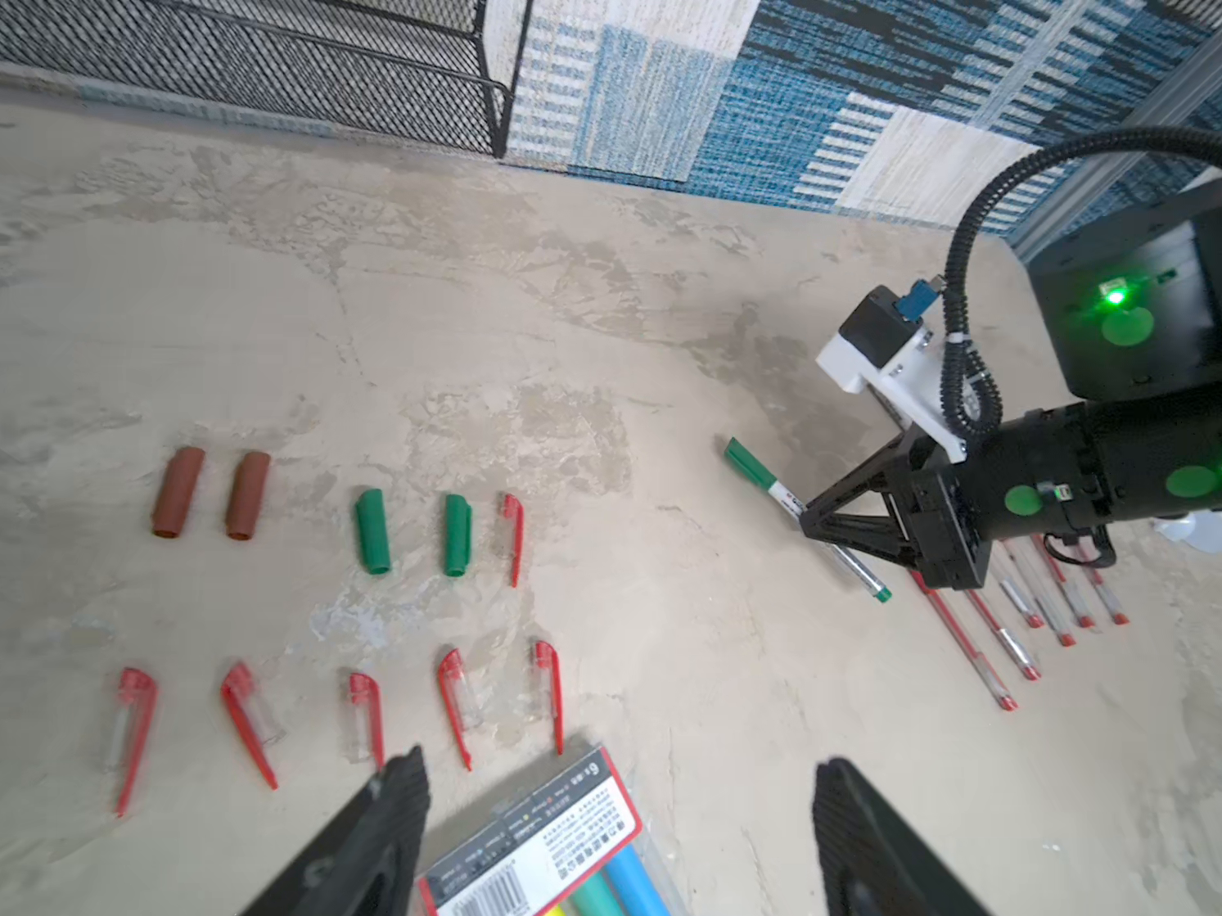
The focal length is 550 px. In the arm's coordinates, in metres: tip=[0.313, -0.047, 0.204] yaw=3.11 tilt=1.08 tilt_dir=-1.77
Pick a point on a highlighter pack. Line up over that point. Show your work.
Highlighter pack: at (536, 858)
Where the gripper would land: (486, 839)
Error right in the picture: about 0.022 m
Error up in the picture: about -0.006 m
Picture right, in the arm's axes = (cos(yaw), sin(yaw)) = (cos(3.11), sin(3.11)) = (-1.000, 0.032)
Picture up, in the arm's axes = (-sin(yaw), cos(yaw)) = (-0.032, -1.000)
Move = error right * picture right + error up * picture up = 0.022 * (-1.000, 0.032) + (-0.006) * (-0.032, -1.000) = (-0.022, 0.007) m
New position = tip + move = (0.313, -0.047) + (-0.022, 0.007) = (0.291, -0.040) m
Length of the move = sqrt((-0.022)^2 + 0.007^2) = 0.023 m
Lined up before the move (within 0.02 m)? 0.023 >= 0.02, so no
